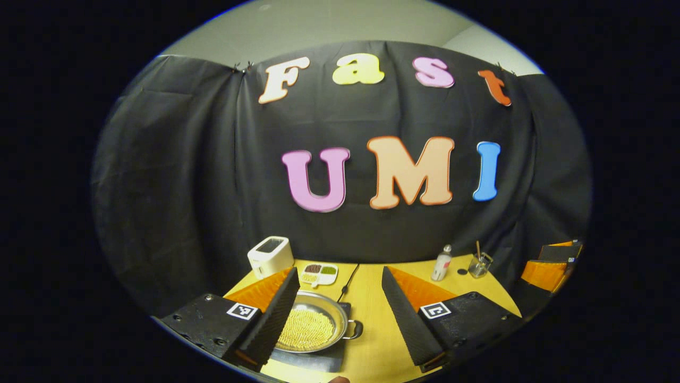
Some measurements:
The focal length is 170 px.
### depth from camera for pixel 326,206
72.0 centimeters

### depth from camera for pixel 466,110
49.9 centimeters

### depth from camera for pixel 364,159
65.7 centimeters

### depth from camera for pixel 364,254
74.5 centimeters

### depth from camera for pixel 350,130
64.0 centimeters

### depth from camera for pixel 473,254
65.9 centimeters

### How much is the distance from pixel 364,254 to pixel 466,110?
88.2 centimeters

